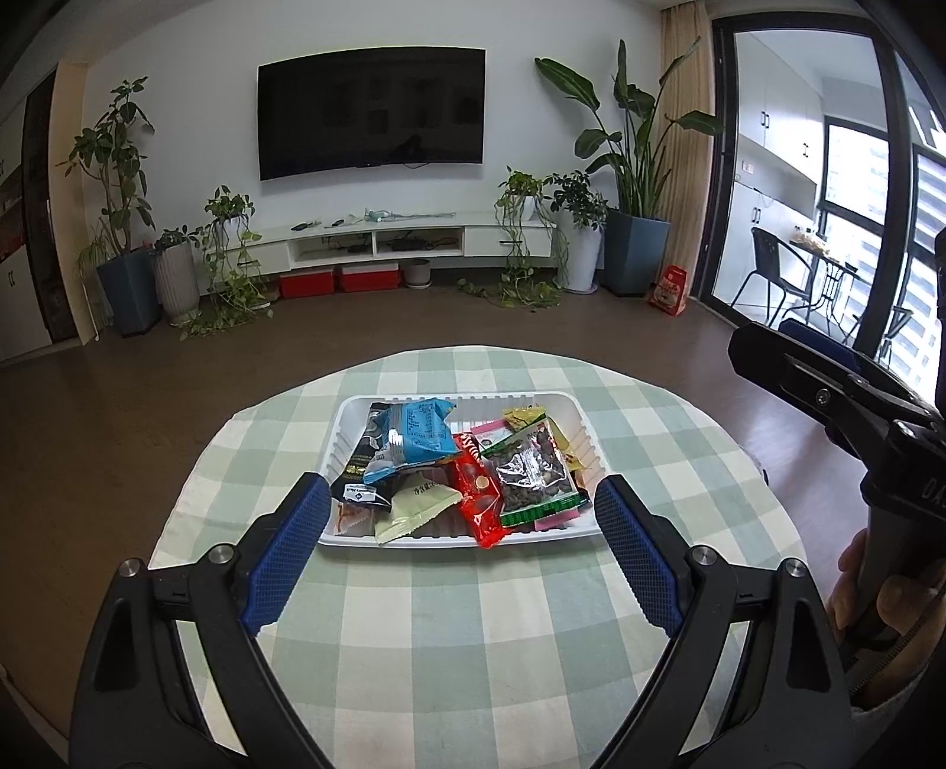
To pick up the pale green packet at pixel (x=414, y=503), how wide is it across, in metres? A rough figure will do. 0.04 metres
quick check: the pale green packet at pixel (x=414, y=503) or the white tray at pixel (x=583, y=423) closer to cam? The pale green packet
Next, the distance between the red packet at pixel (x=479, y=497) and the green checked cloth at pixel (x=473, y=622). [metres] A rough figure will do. 0.10 metres
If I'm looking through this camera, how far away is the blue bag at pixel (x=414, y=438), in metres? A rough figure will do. 0.28 metres
